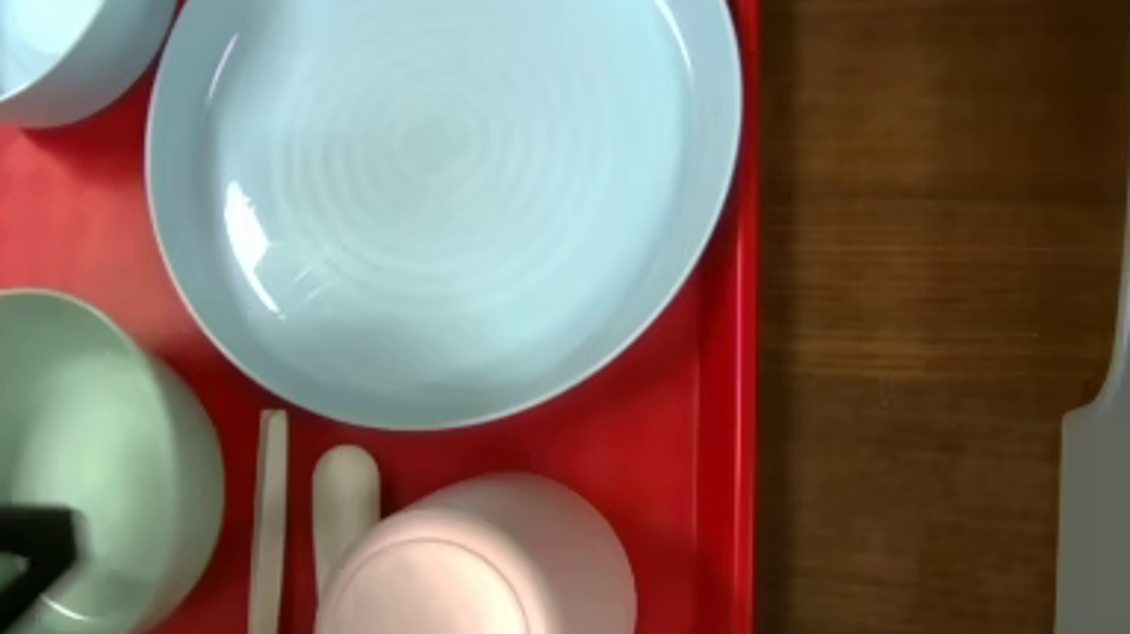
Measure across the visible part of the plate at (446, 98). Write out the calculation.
Actual span: about 18.4 cm
Edges: (148, 145), (736, 145)
Span in the image = 736 - 148 = 588 px
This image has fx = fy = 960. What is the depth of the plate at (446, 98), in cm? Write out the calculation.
Distance = focal length * actual span / span in the image = 960 * 18.4 / 588 = 30.0 cm
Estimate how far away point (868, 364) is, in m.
0.271
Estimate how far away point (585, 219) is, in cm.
29.0
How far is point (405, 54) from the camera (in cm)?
30.9
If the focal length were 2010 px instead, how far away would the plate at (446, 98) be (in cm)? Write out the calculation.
Distance = focal length * actual span / span in the image = 2010 * 18.4 / 588 = 62.9 cm
